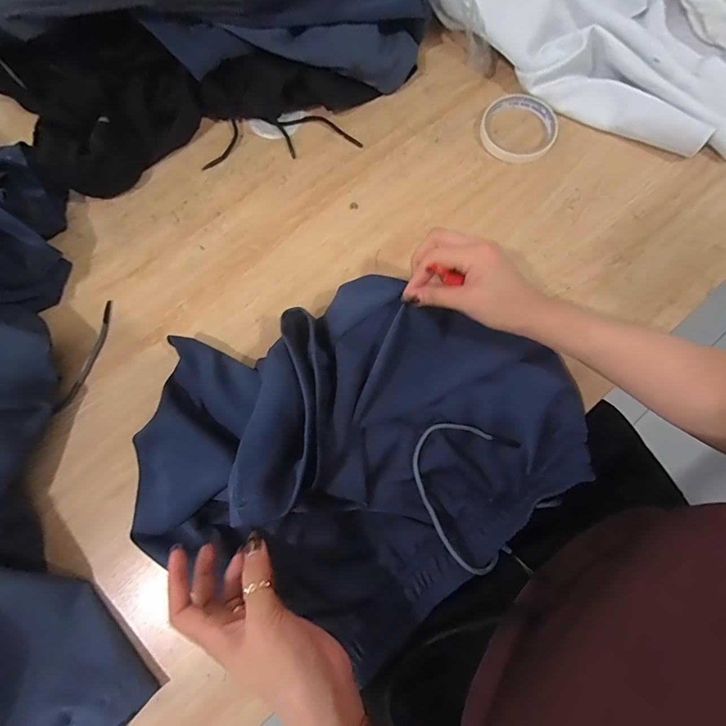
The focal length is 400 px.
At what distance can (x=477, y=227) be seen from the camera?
17.94 inches

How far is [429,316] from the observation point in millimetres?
384

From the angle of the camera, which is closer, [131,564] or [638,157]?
[131,564]

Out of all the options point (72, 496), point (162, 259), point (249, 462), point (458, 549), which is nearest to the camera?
point (249, 462)

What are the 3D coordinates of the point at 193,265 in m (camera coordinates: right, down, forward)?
(-0.191, -0.110, 0.455)

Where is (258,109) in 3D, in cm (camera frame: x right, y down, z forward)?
(-12.5, -30.2, 48.3)

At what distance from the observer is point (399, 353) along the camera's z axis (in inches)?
15.15

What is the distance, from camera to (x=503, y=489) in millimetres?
378

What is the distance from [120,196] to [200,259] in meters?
0.131

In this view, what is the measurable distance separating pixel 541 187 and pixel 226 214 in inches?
14.52

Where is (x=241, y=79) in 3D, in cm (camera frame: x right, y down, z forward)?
(-13.8, -32.1, 45.8)

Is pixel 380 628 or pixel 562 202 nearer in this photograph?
pixel 380 628

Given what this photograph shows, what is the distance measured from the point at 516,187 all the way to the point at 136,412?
19.15 inches

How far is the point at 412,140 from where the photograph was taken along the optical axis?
1.606 feet

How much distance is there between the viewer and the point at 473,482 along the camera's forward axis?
1.226 feet

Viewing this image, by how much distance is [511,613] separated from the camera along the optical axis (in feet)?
1.057

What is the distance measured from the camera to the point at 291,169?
0.482 m

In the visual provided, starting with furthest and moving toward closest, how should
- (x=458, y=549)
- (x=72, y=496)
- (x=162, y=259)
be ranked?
(x=162, y=259) > (x=72, y=496) > (x=458, y=549)

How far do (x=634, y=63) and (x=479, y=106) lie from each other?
17.2 centimetres

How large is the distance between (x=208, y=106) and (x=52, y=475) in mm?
438

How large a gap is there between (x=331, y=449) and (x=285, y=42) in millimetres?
427

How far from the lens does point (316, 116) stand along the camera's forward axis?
491 mm

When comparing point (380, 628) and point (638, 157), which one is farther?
point (638, 157)
